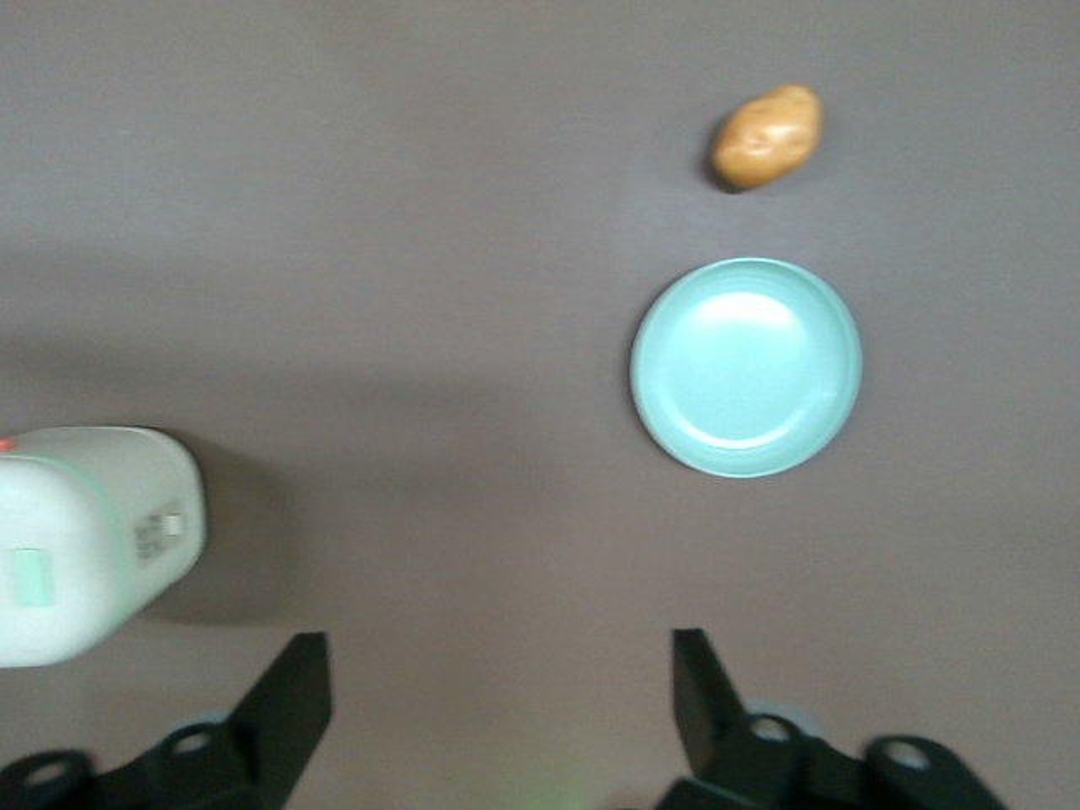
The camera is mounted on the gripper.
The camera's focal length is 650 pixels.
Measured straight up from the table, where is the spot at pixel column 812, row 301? 0.017 m.
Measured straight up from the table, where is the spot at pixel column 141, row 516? 0.104 m.
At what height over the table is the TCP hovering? 0.458 m.
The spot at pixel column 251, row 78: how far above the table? 0.000 m.
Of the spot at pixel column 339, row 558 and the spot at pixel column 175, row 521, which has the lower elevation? The spot at pixel column 339, row 558.
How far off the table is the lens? 0.601 m.
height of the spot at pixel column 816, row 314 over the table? 0.015 m.
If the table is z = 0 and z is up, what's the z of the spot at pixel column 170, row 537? 0.069 m.
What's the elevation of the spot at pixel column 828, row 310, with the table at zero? 0.019 m.
